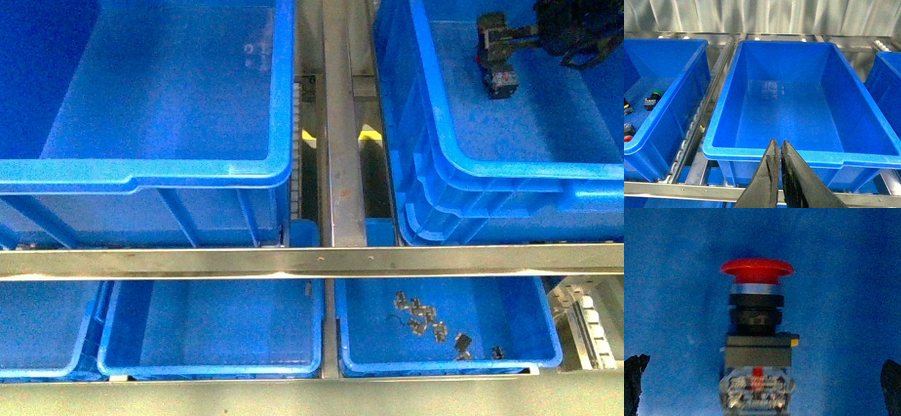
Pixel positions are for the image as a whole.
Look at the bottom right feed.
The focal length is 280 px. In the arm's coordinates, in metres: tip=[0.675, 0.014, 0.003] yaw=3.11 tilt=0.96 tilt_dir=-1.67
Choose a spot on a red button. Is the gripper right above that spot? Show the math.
Red button: pixel (755, 336)
Going straight down, the gripper lands at: (740, 387)
Error right in the image ≈ 0.007 m
Error up in the image ≈ 0.027 m
Image right, in the arm's axes = (cos(yaw), sin(yaw)) = (cos(3.11), sin(3.11)) = (-1.000, 0.032)
Image up, in the arm's axes = (-sin(yaw), cos(yaw)) = (-0.032, -1.000)
Move = error right × image right + error up × image up = 0.007 × (-1.000, 0.032) + 0.027 × (-0.032, -1.000) = (-0.008, -0.027) m
Target = tip + move = (0.675, 0.014) + (-0.008, -0.027) = (0.667, -0.013) m
Length of the move = √((-0.008)² + (-0.027)²) = 0.028 m
Lined up (within 0.02 m)? 0.028 ≥ 0.02, so no
